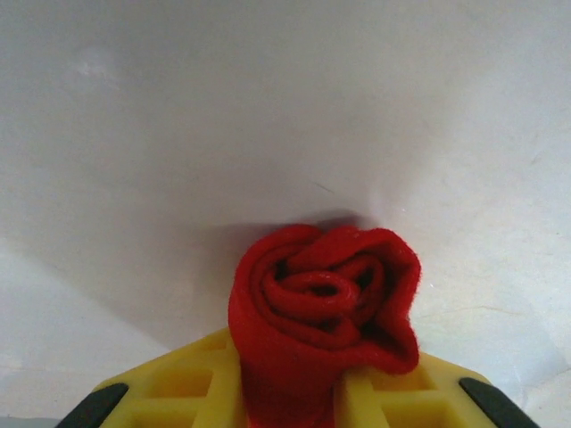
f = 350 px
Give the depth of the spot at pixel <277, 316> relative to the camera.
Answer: Approximately 2.8 inches
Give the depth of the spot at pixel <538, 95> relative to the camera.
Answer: Approximately 2.2 inches
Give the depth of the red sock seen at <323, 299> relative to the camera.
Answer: Approximately 2.8 inches
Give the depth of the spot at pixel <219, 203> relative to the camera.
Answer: Approximately 2.7 inches
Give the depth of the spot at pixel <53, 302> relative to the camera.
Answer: Approximately 3.5 inches
